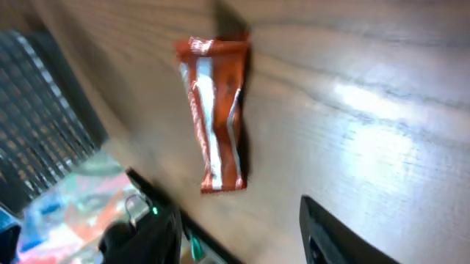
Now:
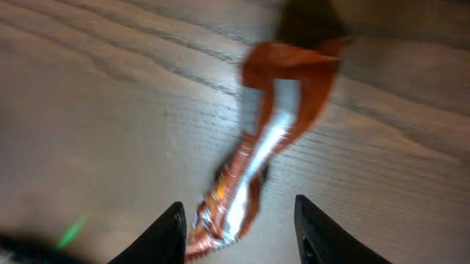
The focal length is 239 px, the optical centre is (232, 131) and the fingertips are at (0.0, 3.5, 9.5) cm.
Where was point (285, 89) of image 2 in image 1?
[201, 62]
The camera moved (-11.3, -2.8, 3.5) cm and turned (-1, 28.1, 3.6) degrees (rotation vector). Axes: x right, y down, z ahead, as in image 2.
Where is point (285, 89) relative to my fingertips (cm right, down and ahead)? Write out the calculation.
Same point in image 1: (201, 62)
Lens distortion: small
Corrected for the turn = (201, 62) rotated by (1, -28.1, -3.6) degrees = (55, 48)
Disparity in x = 55 - 285 = -230 px
Pixels from centre = 55 - 232 = -177 px
Depth = (focal length * move right - pixels from centre * move ahead) / disparity = (239 * (-11.3) - (-177) * 3.5) / (-230) = (-2700.7 - (-619.5)) / (-230) = -2081.2 / (-230) = 9.0 cm
Right of the camera = (x - centre x) * depth / focal length = (285 - 232) * 9.0 / 239 = 2.0 cm
Down from the camera = (y - centre y) * depth / focal length = (89 - 131) * 9.0 / 239 = -1.6 cm
From the fingertips = (right, down, depth) - fingertips = (2.0, -1.6, 9.0) - (0.0, 3.5, 9.5) = (2.0, -5.1, -0.5) cm
Between the fingers? no
